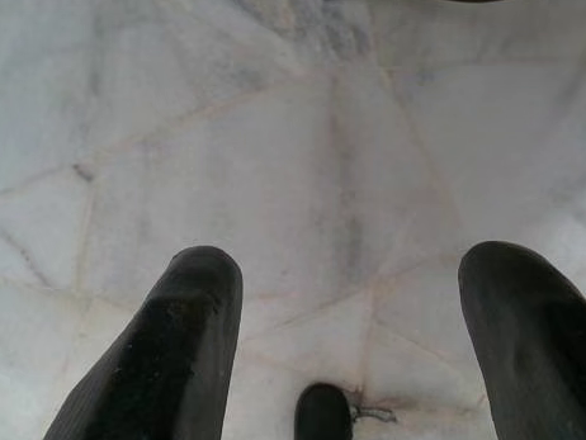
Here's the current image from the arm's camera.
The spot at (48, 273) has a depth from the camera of 672 millimetres.
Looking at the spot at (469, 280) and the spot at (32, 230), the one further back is the spot at (32, 230).
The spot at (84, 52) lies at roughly 731 millimetres from the camera.
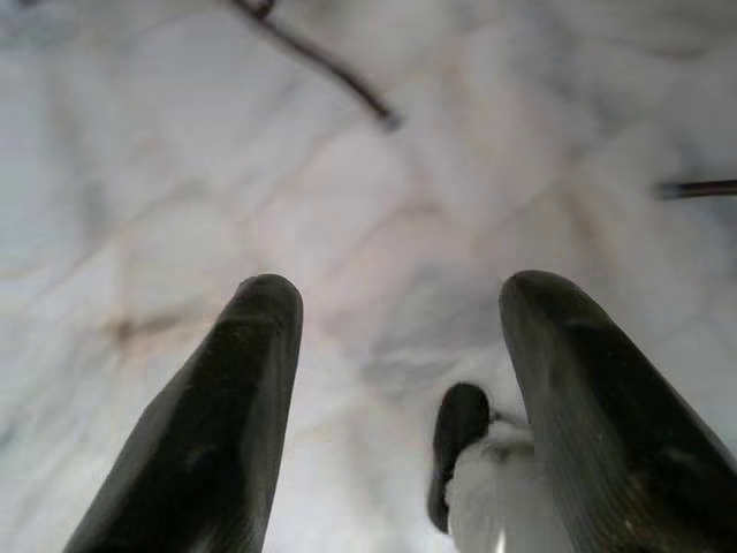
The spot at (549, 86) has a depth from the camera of 828 millimetres.
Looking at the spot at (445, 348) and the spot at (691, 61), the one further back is the spot at (691, 61).
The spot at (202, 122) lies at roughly 809 millimetres from the camera.
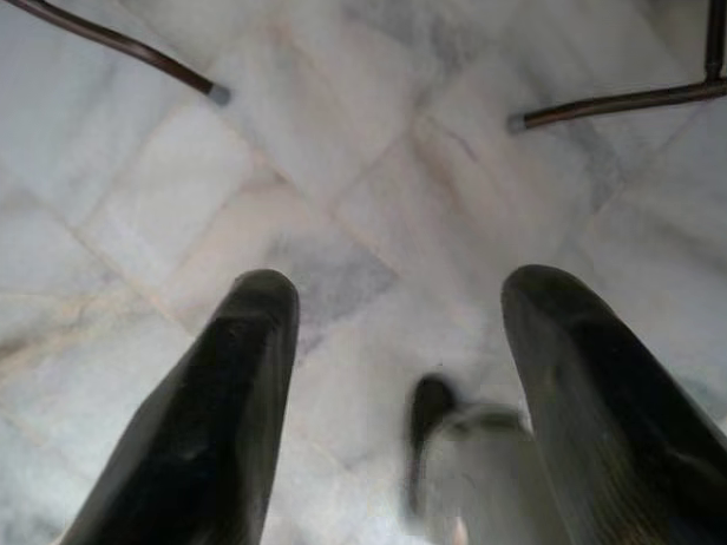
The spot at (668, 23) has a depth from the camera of 759 millimetres.
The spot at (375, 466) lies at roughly 644 millimetres from the camera.
